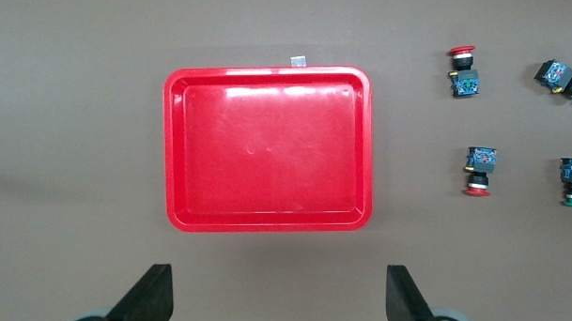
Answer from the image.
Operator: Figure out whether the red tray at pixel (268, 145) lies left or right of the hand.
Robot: left
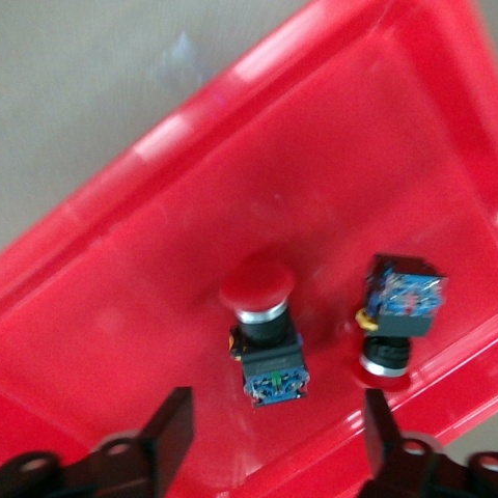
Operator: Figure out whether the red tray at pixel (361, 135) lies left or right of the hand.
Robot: right
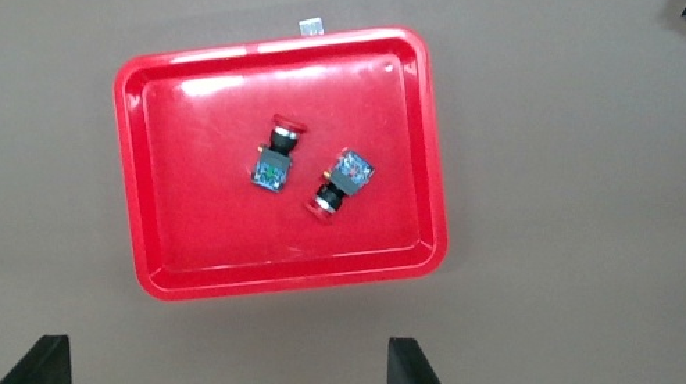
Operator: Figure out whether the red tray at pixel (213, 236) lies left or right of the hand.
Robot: left
